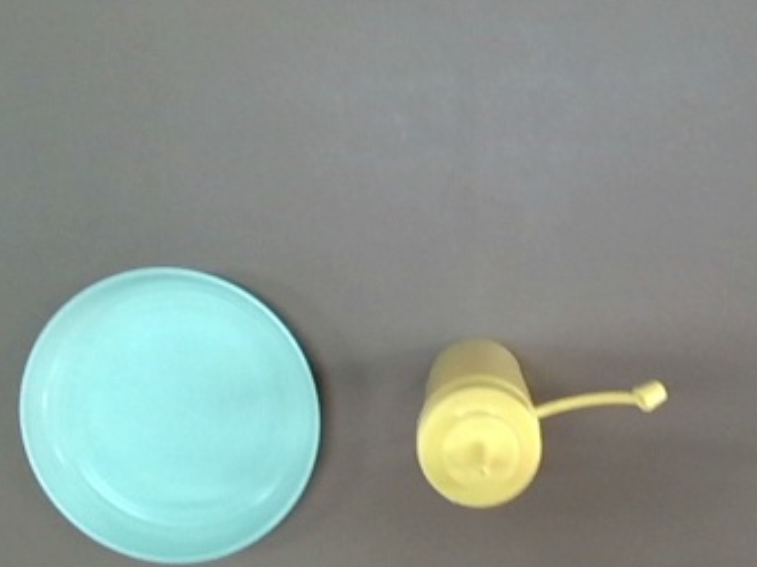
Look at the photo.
Q1. If you read the photo like a line of English text, does the mint-green plate at (x=169, y=388) come before or after the middle?
A1. before

Q2. If the mint-green plate at (x=169, y=388) were nudged toward the picture's centre line, which way would it travel, right or left?
A2. right

